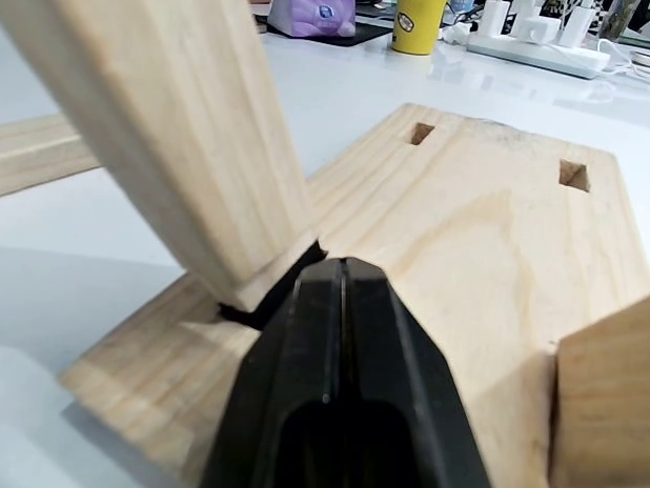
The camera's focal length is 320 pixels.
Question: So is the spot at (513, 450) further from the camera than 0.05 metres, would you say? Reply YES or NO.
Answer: YES

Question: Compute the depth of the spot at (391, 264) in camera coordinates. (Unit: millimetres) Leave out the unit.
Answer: 112

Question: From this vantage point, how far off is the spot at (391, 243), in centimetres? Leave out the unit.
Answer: 11.9

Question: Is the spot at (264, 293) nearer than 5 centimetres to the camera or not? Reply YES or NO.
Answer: NO

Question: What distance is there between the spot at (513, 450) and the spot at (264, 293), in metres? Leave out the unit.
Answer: 0.074

